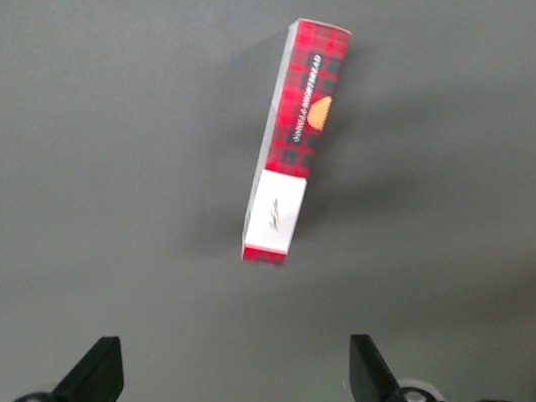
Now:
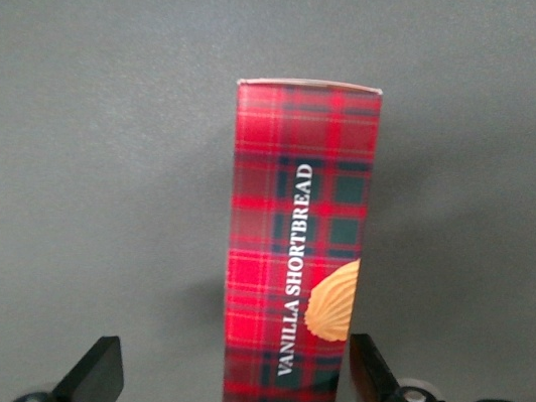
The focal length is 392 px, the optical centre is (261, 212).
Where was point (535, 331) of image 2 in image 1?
[407, 174]
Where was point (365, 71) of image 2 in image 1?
[345, 19]
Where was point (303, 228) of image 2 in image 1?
[313, 80]
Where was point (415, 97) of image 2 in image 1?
[368, 38]
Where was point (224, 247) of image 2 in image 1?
[255, 106]
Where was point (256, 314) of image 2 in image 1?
[287, 115]
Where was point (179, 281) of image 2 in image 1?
[228, 122]
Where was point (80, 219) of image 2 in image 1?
[177, 78]
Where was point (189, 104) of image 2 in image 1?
[250, 21]
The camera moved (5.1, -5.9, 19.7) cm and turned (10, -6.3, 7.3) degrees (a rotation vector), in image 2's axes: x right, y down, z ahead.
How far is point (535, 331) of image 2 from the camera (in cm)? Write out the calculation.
Match in image 1: (407, 174)
Lens distortion: small
Corrected for the turn = (407, 174) rotated by (-10, 6.3, -7.3) degrees = (455, 220)
Disparity in y = 220 − 331 = -111 px
Pixels from centre = 220 − 212 = 8 px
Depth = (focal length × move down − pixels from centre × move ahead) / disparity = (392 × (-5.9) − 8 × 19.7) / (-111) = (-2312.8 − 157.6) / (-111) = -2470.4 / (-111) = 22.3 cm
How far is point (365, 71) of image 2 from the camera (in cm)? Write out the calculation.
Match in image 1: (345, 19)
Lens distortion: small
Corrected for the turn = (345, 19) rotated by (-10, 6.3, -7.3) degrees = (364, 83)
Disparity in y = 83 − 71 = 12 px
Pixels from centre = 83 − 212 = -129 px
Depth = (focal length × move down − pixels from centre × move ahead) / disparity = (392 × (-5.9) − (-129) × 19.7) / 12 = (-2312.8 − (-2541.3)) / 12 = 228.5 / 12 = 19.0 cm
